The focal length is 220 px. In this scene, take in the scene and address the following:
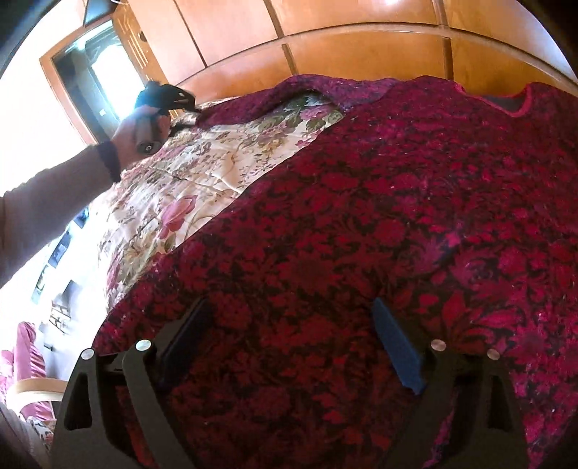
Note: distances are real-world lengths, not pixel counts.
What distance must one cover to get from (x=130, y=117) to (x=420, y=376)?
39.2 cm

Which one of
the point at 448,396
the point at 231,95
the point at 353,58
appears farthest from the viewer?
the point at 231,95

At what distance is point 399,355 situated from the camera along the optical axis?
0.07m

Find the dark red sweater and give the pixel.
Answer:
[379, 224]

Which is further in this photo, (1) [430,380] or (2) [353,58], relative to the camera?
(2) [353,58]

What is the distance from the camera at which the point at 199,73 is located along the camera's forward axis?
61.1 centimetres

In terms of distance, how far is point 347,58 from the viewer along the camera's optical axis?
35.1 cm

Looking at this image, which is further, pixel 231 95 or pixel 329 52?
pixel 231 95

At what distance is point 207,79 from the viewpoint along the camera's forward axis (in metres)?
0.62

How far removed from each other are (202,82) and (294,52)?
0.45 metres

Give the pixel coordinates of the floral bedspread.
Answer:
(202, 173)

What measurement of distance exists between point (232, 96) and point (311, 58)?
0.36 meters

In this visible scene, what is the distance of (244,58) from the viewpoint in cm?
48.3

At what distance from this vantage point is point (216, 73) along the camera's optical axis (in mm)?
578

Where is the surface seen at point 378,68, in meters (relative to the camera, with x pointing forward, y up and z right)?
(0.331, 0.363, 0.189)

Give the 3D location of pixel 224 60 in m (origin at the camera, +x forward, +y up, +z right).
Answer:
(0.516, 0.583, -0.205)

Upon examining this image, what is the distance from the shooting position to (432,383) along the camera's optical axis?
0.156 feet

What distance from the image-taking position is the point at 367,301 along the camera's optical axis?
4.19 inches

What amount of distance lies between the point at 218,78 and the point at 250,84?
0.15 meters
